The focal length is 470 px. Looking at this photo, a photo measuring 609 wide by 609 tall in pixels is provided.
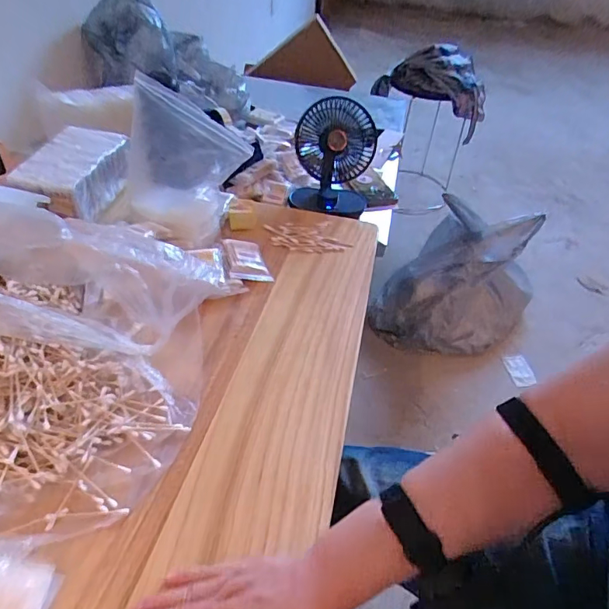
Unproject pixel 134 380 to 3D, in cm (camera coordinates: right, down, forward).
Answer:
(-20.0, 8.9, 55.6)

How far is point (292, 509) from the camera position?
1.497 ft

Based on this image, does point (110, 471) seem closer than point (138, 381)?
Yes

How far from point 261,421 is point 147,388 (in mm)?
139

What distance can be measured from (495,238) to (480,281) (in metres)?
0.116

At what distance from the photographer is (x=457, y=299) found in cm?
126.1

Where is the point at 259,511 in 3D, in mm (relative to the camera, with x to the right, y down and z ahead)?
(-43, 199, 453)

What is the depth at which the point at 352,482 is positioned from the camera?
55.3 centimetres

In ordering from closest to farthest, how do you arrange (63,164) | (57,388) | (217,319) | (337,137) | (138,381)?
(57,388)
(138,381)
(217,319)
(63,164)
(337,137)

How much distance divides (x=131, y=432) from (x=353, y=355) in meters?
0.281

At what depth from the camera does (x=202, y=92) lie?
1.236 m

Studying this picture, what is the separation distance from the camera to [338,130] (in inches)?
35.54

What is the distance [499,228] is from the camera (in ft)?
4.025

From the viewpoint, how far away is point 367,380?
1225mm

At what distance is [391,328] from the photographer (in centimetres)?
130.6

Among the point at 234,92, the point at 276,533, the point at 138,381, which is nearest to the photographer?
the point at 276,533

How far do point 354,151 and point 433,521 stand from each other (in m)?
0.786

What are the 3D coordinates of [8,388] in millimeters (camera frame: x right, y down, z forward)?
(-306, 86, 488)

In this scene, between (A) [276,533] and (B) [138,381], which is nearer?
(A) [276,533]

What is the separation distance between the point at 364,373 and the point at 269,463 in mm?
772

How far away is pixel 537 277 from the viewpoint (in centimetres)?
161.8

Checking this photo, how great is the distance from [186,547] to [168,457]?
0.093 metres

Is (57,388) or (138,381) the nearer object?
(57,388)
